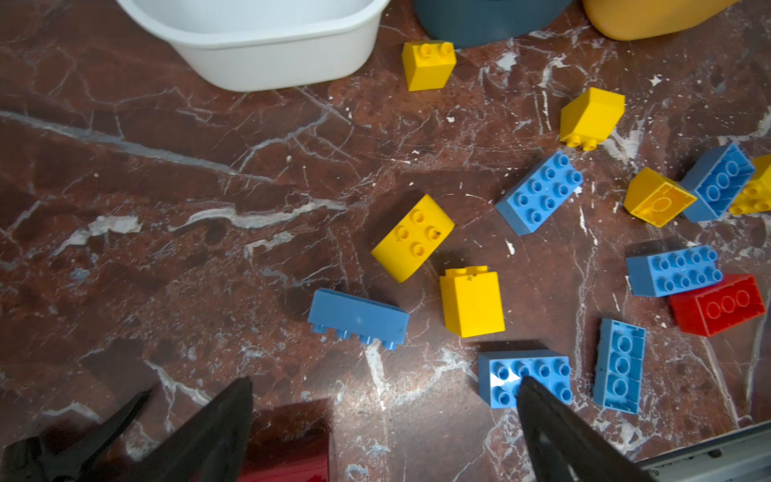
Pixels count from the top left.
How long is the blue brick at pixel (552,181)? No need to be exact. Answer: About 0.07 m.
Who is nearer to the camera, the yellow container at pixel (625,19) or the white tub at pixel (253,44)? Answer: The white tub.
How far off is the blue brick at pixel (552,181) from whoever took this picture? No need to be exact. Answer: About 0.22 m.
